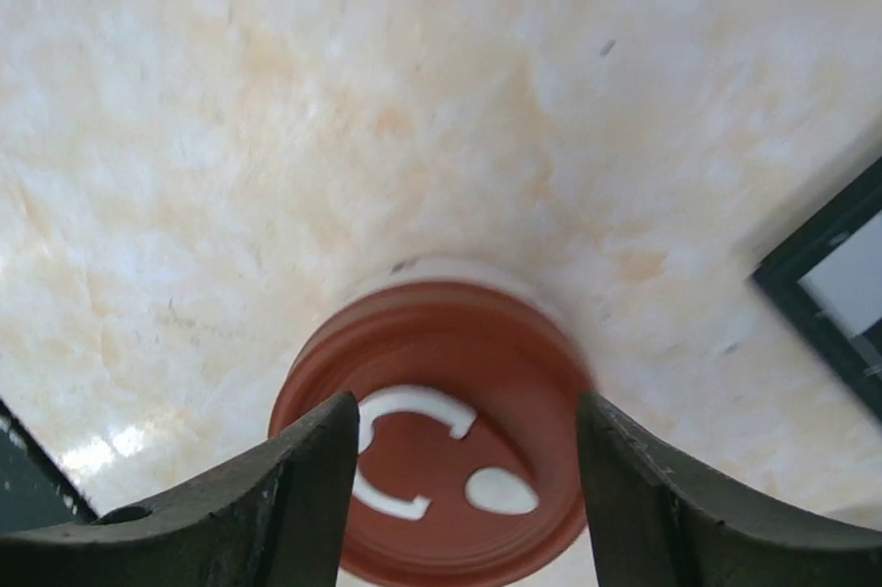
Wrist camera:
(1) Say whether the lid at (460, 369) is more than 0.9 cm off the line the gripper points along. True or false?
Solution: true
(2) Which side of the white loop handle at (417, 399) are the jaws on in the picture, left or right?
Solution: right
